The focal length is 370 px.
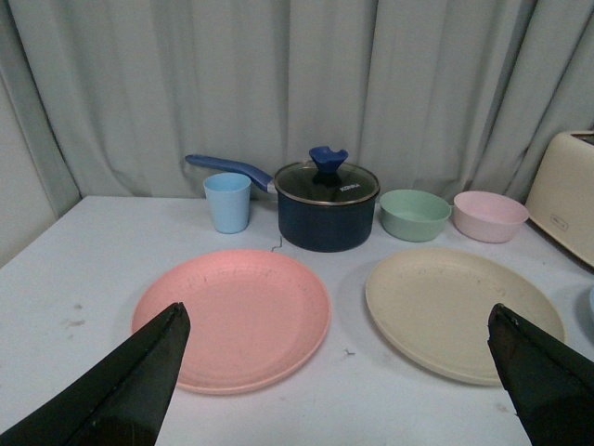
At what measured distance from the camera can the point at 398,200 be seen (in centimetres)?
68.4

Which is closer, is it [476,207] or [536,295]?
[536,295]

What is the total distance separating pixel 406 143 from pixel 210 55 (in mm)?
351

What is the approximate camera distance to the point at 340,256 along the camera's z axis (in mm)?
575

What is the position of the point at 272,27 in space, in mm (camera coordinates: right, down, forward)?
(-36, -297, 545)

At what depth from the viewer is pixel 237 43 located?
551mm

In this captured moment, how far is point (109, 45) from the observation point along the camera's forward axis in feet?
1.828

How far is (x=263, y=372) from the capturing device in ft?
1.251

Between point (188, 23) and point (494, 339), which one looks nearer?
point (494, 339)

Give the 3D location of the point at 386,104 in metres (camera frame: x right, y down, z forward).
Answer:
(0.145, -0.200, 0.595)

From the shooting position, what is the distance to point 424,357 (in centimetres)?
38.1

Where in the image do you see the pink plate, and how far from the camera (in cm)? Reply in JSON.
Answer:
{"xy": [232, 316], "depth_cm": 45.2}

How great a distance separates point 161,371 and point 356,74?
1.887 feet

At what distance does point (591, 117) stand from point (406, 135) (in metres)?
0.309

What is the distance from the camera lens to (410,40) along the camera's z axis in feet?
1.763

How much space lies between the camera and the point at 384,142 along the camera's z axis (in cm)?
64.0

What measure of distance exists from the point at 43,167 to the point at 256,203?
36.6cm
